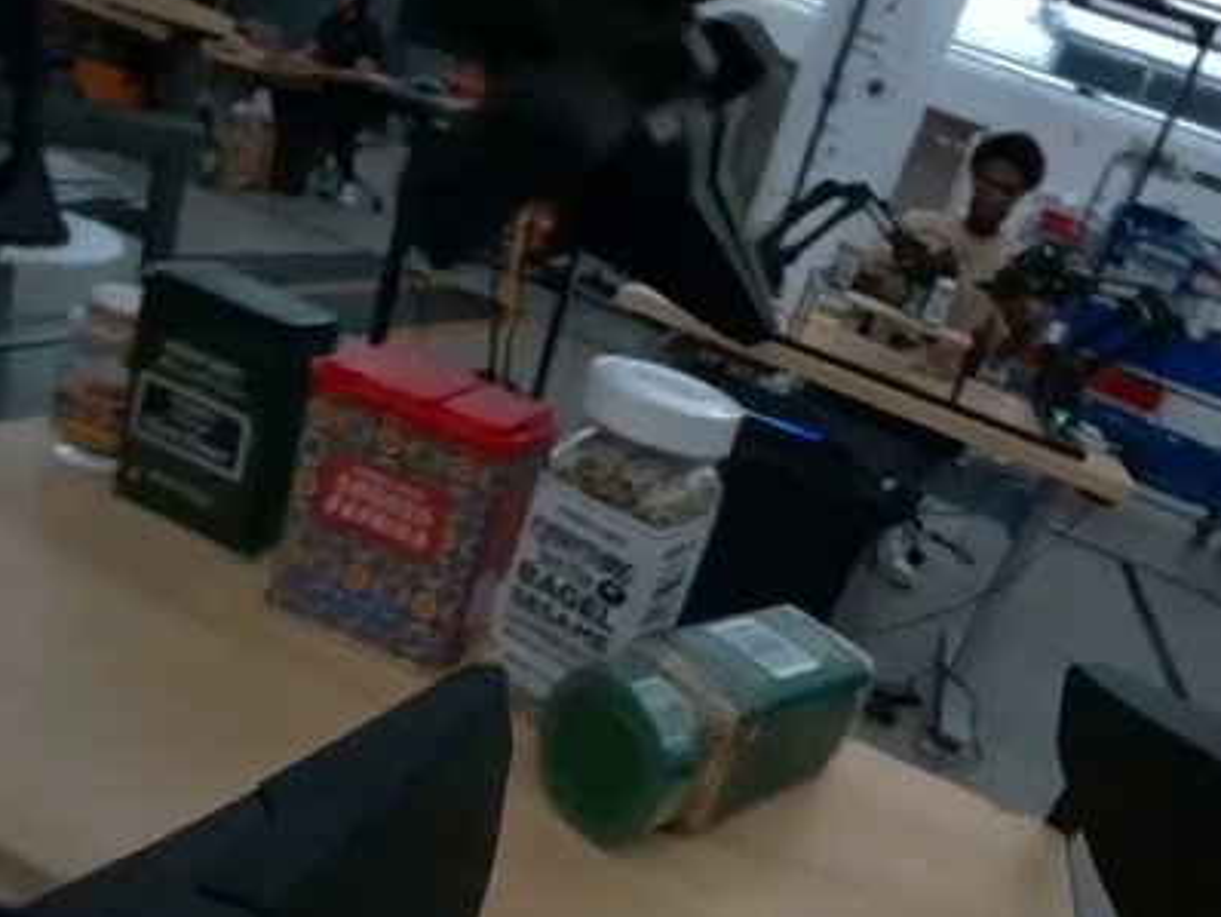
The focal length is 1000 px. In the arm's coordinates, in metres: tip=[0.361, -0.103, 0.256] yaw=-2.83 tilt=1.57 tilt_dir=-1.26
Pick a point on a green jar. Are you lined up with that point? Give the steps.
Green jar: pixel (697, 725)
Where the gripper would land if it went straight down: below the picture
Offset right in the picture ≈ 0.014 m
Offset up in the picture ≈ 0.128 m
Picture right, in the arm's axes = (cos(yaw), sin(yaw)) = (cos(-2.83), sin(-2.83)) = (-0.952, -0.307)
Picture up, in the arm's axes = (-sin(yaw), cos(yaw)) = (0.307, -0.952)
Move = offset right × picture right + offset up × picture up = 0.014 × (-0.952, -0.307) + 0.128 × (0.307, -0.952) = (0.026, -0.126) m
New position = tip + move = (0.361, -0.103) + (0.026, -0.126) = (0.387, -0.229) m
Distance to move = √(0.026² + (-0.126)²) = 0.129 m
Lined up (within 0.02 m)? 0.129 ≥ 0.02, so no
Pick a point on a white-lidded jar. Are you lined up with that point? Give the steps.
White-lidded jar: pixel (630, 486)
Where the gripper would land if it went straight down: below the picture
Offset right in the picture ≈ -0.019 m
Offset up in the picture ≈ 0.160 m
Picture right, in the arm's axes = (cos(yaw), sin(yaw)) = (cos(-2.83), sin(-2.83)) = (-0.952, -0.307)
Picture up, in the arm's axes = (-sin(yaw), cos(yaw)) = (0.307, -0.952)
Move = offset right × picture right + offset up × picture up = -0.019 × (-0.952, -0.307) + 0.160 × (0.307, -0.952) = (0.067, -0.146) m
New position = tip + move = (0.361, -0.103) + (0.067, -0.146) = (0.428, -0.249) m
Distance to move = √(0.067² + (-0.146)²) = 0.161 m
Lined up (within 0.02 m)? 0.161 ≥ 0.02, so no
